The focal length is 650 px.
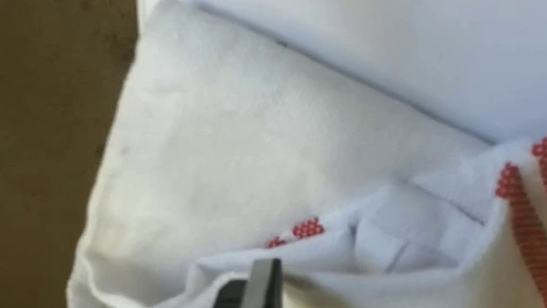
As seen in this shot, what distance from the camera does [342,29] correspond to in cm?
16.7

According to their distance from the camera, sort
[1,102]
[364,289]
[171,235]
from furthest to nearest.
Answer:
[1,102]
[171,235]
[364,289]

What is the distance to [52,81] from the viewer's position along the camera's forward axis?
3.339 feet

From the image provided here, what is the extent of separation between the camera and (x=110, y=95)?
1008 mm

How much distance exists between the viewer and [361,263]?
17.0cm

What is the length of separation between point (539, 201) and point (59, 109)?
0.971 meters

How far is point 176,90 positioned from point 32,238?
3.597 feet

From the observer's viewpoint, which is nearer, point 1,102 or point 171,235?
point 171,235

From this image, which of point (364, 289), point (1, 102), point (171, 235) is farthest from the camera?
point (1, 102)

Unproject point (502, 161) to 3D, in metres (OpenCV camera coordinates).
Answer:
(0.057, 0.002, 0.156)

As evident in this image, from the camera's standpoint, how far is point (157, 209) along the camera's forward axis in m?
0.183

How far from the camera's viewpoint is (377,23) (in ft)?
0.540

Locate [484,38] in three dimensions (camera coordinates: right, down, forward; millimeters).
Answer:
(53, -29, 161)

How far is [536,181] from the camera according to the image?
15.1cm

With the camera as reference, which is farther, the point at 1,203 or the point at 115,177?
the point at 1,203

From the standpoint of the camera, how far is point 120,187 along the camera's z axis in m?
0.181

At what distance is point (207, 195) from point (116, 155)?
0.085 feet

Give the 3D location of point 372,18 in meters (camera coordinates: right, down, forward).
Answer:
(0.025, -0.034, 0.164)

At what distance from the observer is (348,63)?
6.71 inches

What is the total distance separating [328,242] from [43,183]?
1016 millimetres

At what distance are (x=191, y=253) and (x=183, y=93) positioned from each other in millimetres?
51

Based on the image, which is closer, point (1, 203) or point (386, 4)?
point (386, 4)

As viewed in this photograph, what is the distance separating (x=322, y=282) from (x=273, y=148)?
3.7 centimetres
